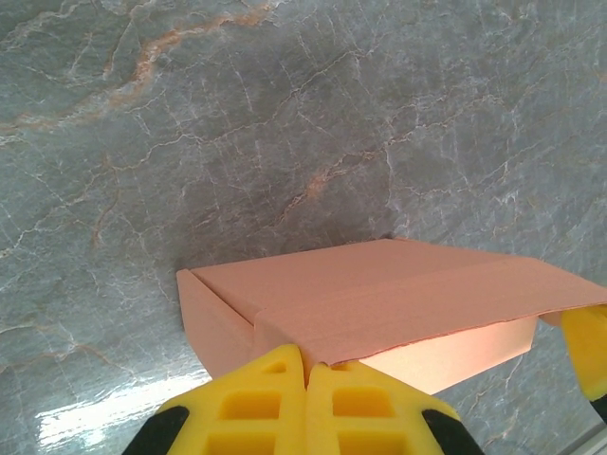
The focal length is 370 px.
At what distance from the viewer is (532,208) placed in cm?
35.7

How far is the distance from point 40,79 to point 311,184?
14.5 cm

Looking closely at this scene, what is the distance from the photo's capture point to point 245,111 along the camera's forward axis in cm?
20.5

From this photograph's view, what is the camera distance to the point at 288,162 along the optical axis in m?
0.222

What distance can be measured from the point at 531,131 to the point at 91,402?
1.292 ft

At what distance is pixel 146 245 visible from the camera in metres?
0.190

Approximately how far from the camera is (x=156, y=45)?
0.179 metres

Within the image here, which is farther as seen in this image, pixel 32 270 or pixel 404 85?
pixel 404 85

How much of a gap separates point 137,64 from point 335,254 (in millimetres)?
140

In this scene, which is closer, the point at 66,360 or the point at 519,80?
the point at 66,360

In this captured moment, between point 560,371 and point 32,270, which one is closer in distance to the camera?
point 32,270

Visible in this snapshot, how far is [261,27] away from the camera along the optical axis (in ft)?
0.664

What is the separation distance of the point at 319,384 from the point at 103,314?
6.03 inches

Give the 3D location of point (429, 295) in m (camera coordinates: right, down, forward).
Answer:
(0.048, 0.025, 0.137)

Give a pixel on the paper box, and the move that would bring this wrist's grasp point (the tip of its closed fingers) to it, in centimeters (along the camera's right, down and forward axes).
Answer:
(380, 288), offset (2.9, -1.2, 4.5)

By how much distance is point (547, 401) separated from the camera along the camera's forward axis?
1.412 ft

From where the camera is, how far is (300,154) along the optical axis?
226mm

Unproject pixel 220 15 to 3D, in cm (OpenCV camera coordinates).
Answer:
(-4.0, -11.0, 19.1)
